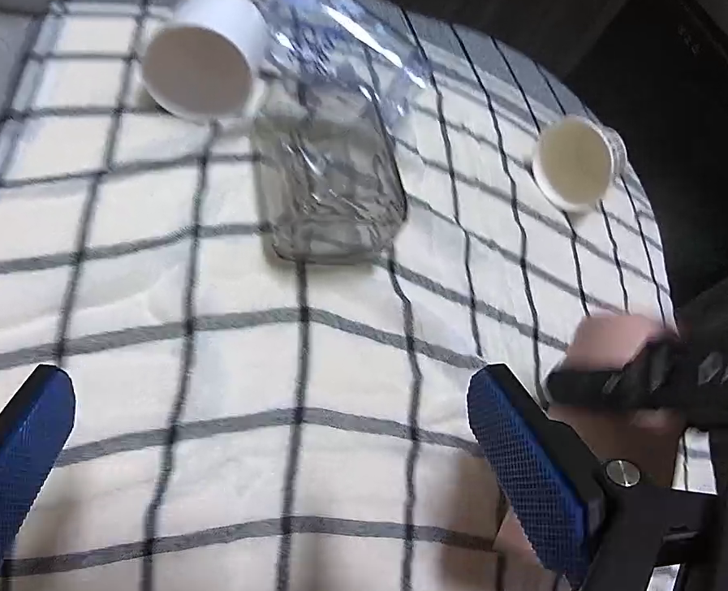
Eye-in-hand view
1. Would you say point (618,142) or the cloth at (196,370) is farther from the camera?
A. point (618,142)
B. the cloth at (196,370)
A.
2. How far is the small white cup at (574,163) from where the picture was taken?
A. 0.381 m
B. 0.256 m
A.
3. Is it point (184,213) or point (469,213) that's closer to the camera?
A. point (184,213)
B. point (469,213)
A.
